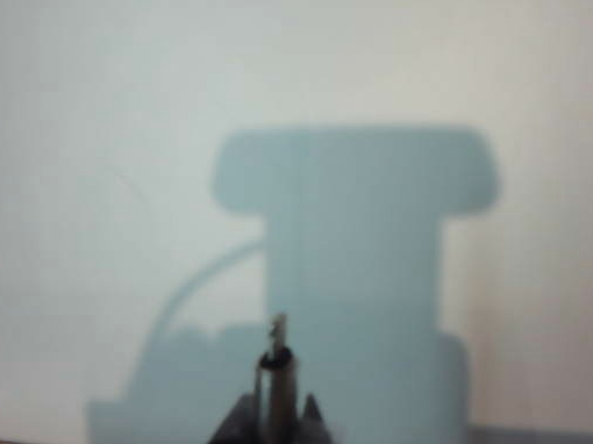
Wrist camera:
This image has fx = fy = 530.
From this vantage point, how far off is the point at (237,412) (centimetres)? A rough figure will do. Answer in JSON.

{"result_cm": 9}

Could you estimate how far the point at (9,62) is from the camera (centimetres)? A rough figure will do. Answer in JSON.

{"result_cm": 19}

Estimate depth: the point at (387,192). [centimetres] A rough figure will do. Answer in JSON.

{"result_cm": 16}

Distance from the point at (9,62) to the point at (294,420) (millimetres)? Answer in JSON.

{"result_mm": 159}

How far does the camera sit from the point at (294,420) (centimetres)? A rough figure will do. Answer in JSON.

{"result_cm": 10}

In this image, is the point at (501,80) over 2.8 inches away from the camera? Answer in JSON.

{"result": true}

